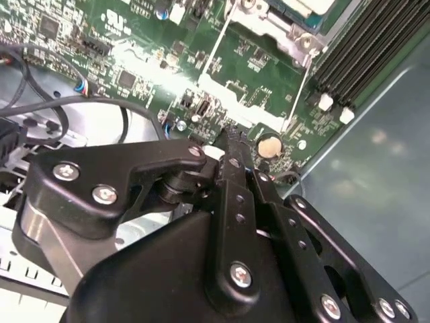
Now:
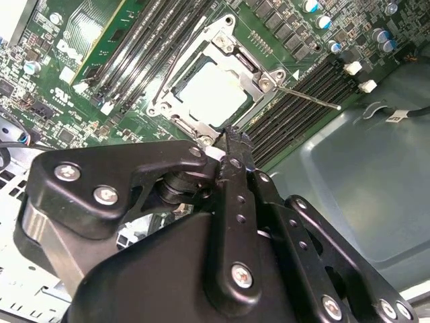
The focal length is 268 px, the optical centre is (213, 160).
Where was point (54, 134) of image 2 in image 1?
[113, 79]
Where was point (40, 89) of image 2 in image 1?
[89, 18]
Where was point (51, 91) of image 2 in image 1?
[102, 17]
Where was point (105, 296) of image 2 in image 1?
on the gripper
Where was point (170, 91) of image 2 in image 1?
out of view
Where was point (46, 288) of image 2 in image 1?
hidden
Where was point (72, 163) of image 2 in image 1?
on the gripper
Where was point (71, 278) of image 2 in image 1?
on the gripper
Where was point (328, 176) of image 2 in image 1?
out of view
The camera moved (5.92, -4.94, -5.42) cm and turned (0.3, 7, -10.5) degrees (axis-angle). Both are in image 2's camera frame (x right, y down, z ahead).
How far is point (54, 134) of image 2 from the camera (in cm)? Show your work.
Match in image 1: (113, 79)
Lens distortion: small
Corrected for the turn = (113, 79) rotated by (-0.3, -7, 10.5) degrees = (92, 56)
Disparity in y = 56 - 134 = -78 px
Pixels from centre = 56 - 160 = -104 px
Depth = (focal length * move down - pixels from centre * move ahead) / disparity = (268 * (-4.94) - (-104) * (-5.42)) / (-78) = (-1323.92 - 563.68) / (-78) = -1887.6 / (-78) = 24.2 cm
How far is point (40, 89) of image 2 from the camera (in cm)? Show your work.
Match in image 1: (89, 18)
Lens distortion: small
Corrected for the turn = (89, 18) rotated by (-0.3, -7, 10.5) degrees = (78, -13)
Disparity in y = -13 - 89 = -102 px
Pixels from centre = -13 - 160 = -173 px
Depth = (focal length * move down - pixels from centre * move ahead) / disparity = (268 * (-4.94) - (-173) * (-5.42)) / (-102) = (-1323.92 - 937.66) / (-102) = -2261.58 / (-102) = 22.2 cm
